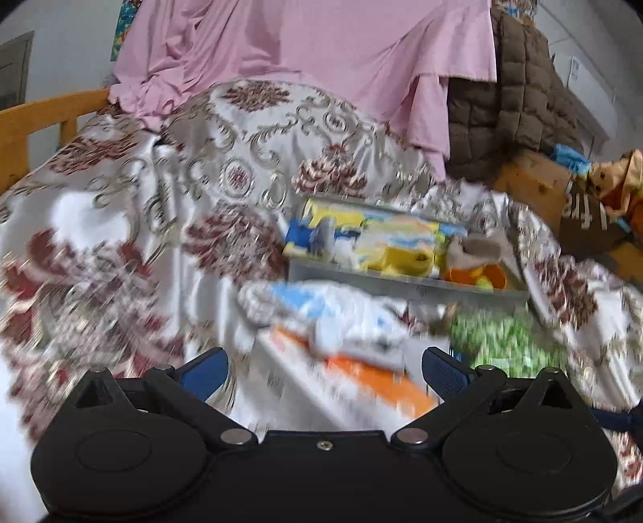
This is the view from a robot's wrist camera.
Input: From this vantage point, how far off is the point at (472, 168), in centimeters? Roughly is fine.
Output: 78
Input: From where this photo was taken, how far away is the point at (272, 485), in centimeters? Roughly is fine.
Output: 4
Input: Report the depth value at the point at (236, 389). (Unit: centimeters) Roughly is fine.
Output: 21
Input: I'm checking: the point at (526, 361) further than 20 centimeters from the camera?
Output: Yes.
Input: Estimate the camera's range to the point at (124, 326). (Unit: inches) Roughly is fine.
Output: 7
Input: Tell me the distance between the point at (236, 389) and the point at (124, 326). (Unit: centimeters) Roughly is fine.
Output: 9
